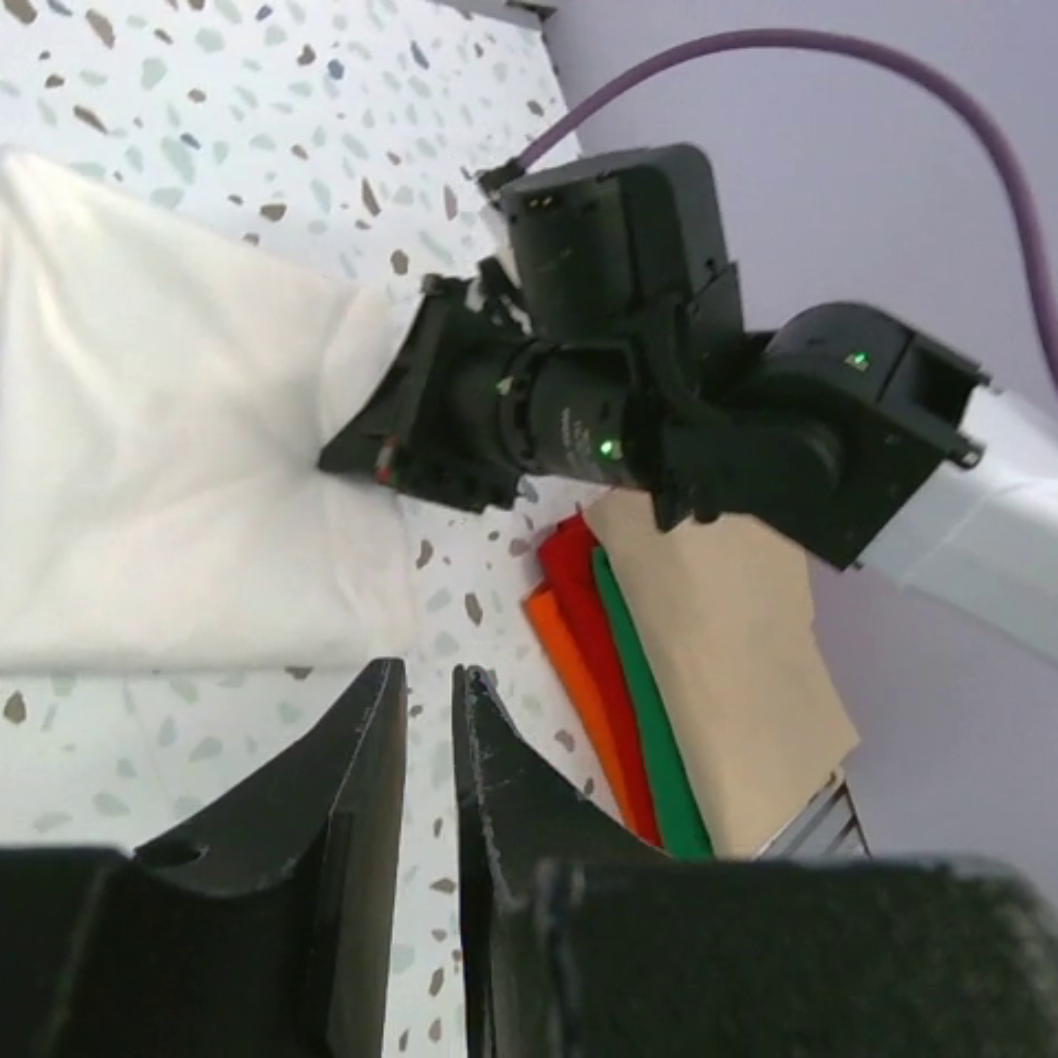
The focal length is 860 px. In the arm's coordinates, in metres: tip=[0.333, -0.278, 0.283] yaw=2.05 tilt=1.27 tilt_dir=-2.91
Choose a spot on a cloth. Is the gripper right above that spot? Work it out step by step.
Cloth: at (135, 512)
Going straight down, the gripper lands at: (20, 769)
Offset right in the picture ~ 0.023 m
Offset up in the picture ~ 0.110 m
Picture right, in the arm's axes = (cos(yaw), sin(yaw)) = (cos(2.05), sin(2.05)) = (-0.461, 0.887)
Picture up, in the arm's axes = (-sin(yaw), cos(yaw)) = (-0.887, -0.461)
Move = offset right * picture right + offset up * picture up = 0.023 * (-0.461, 0.887) + 0.110 * (-0.887, -0.461) = (-0.108, -0.030) m
New position = tip + move = (0.333, -0.278) + (-0.108, -0.030) = (0.225, -0.308) m
Distance to move = sqrt((-0.108)**2 + (-0.030)**2) = 0.112 m
Lined up (within 0.02 m)? 0.112 >= 0.02, so no
